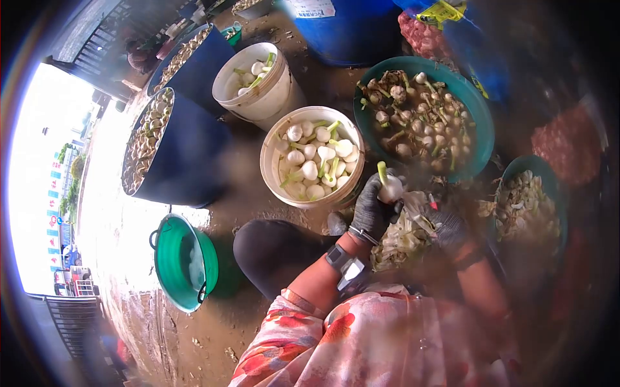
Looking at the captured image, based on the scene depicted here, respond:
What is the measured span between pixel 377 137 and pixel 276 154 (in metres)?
0.358

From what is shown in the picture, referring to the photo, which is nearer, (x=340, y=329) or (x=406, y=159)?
(x=340, y=329)

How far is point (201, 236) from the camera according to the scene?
2.846 ft

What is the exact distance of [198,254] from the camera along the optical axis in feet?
3.284

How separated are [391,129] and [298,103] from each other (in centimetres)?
40.2

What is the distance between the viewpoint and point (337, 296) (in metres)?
0.327

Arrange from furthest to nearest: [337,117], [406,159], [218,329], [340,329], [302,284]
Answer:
1. [218,329]
2. [406,159]
3. [337,117]
4. [302,284]
5. [340,329]

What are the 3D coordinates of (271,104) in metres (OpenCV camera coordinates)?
(-0.148, -0.350, 0.677)

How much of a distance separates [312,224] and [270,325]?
55.2 cm

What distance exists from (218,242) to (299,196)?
673mm

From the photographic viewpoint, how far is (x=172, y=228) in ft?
3.234

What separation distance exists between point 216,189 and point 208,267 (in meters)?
0.413

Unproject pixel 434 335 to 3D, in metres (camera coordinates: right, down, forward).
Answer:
(0.152, 0.171, 0.164)

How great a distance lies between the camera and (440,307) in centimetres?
21.3

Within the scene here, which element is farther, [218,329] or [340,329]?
[218,329]

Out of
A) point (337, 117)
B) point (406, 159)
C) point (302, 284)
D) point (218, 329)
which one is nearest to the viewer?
point (302, 284)

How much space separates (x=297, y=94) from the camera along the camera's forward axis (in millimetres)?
770

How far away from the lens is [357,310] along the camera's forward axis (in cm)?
23.9

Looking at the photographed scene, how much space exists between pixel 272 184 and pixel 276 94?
13.67 inches

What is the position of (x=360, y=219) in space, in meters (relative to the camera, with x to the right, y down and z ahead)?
(0.087, 0.039, 0.342)

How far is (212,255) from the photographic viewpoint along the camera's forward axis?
0.901 meters

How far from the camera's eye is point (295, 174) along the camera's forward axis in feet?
2.028
